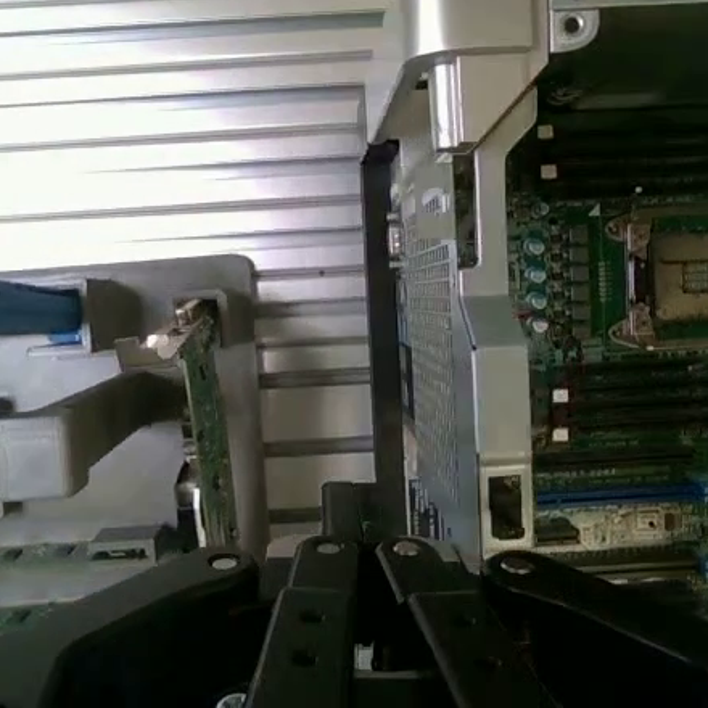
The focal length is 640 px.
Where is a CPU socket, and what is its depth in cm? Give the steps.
Location: (703, 261)
Opposite edges: (694, 208), (699, 347)
Size in pixels = sqrt((699 - 694)**2 + (347 - 208)**2) = 139 px
Actual size ~ 7.4 cm
Distance from the camera = focal length * actual size / size in pixels = 640 * 7.4 / 139 = 34.1 cm
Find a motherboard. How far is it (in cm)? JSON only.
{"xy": [665, 224], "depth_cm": 33.7}
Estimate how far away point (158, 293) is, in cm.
35.5
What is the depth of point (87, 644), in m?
0.084
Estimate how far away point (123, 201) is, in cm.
36.0
